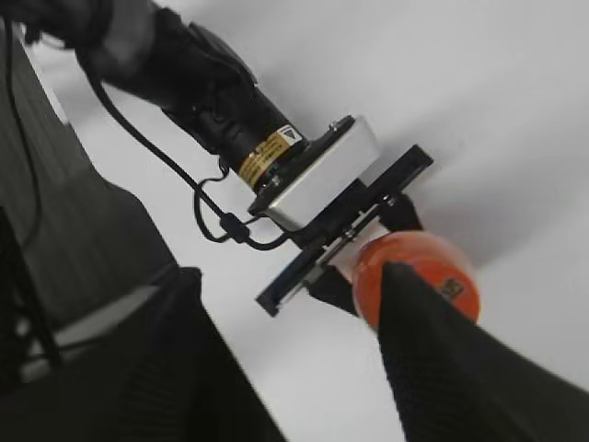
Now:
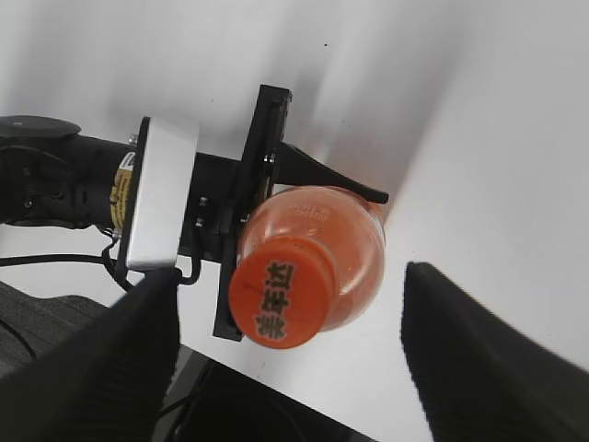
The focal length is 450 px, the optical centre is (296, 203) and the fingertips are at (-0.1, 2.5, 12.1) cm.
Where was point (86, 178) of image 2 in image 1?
[249, 122]
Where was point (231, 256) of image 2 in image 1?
[312, 250]
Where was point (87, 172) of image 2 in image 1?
[252, 119]
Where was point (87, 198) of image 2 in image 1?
[237, 136]
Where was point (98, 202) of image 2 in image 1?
[243, 144]
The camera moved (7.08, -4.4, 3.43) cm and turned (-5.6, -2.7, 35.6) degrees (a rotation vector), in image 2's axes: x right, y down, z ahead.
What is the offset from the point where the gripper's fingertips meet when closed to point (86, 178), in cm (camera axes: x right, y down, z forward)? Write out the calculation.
Same point in image 1: (249, 122)
Lens distortion: small
Without the rotation = (249, 122) rotated by (5.6, 2.7, -35.6) degrees = (216, 116)
Shift in x = 216 − 86 = 130 px
Pixels from centre = 216 − 296 = -80 px
Depth = (focal length × move right − pixels from centre × move ahead) ÷ shift = (450 × 7.08 − (-80) × 3.43) ÷ 130 = (3186 − (-274.4)) ÷ 130 = 3460.4 ÷ 130 = 26.6 cm
Right of the camera = (x − centre x) × depth ÷ focal length = (86 − 296) × 26.6 ÷ 450 = -12.4 cm
Down from the camera = (y − centre y) × depth ÷ focal length = (178 − 203) × 26.6 ÷ 450 = -1.5 cm
From the fingertips = (right, down, depth) − fingertips = (-12.4, -1.5, 26.6) − (-0.1, 2.5, 12.1) = (-12.3, -4.0, 14.5) cm
Would closing now pinch that exact spot? no
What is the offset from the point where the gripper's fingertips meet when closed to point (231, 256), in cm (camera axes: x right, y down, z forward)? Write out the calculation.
Same point in image 1: (312, 250)
Lens distortion: small
Without the rotation = (312, 250) rotated by (5.6, 2.7, -35.6) degrees = (343, 184)
Shift in x = 343 − 231 = 112 px
Pixels from centre = 343 − 296 = 47 px
Depth = (focal length × move right − pixels from centre × move ahead) ÷ shift = (450 × 7.08 − 47 × 3.43) ÷ 112 = (3186 − 161.21) ÷ 112 = 3024.79 ÷ 112 = 27.0 cm
Right of the camera = (x − centre x) × depth ÷ focal length = (231 − 296) × 27.0 ÷ 450 = -3.9 cm
Down from the camera = (y − centre y) × depth ÷ focal length = (256 − 203) × 27.0 ÷ 450 = 3.2 cm
From the fingertips = (right, down, depth) − fingertips = (-3.9, 3.2, 27.0) − (-0.1, 2.5, 12.1) = (-3.8, 0.7, 14.9) cm
Would closing now pinch that exact spot? no
